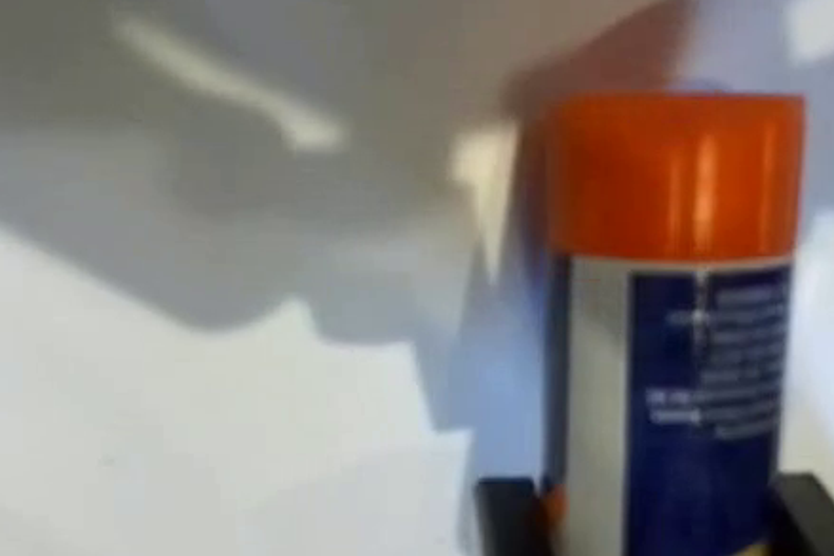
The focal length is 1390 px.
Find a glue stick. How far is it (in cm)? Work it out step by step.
Location: (692, 370)
Opposite edges: (544, 474), (770, 484)
Size in the image = √((770 - 544)² + (484 - 474)²) = 226 px
True size ≈ 2.5 cm
Depth = focal length × true size / size in the image = 1390 × 2.5 / 226 = 15.4 cm
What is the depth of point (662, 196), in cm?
14.4
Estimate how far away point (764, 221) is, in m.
0.146
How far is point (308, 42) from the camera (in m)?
0.156
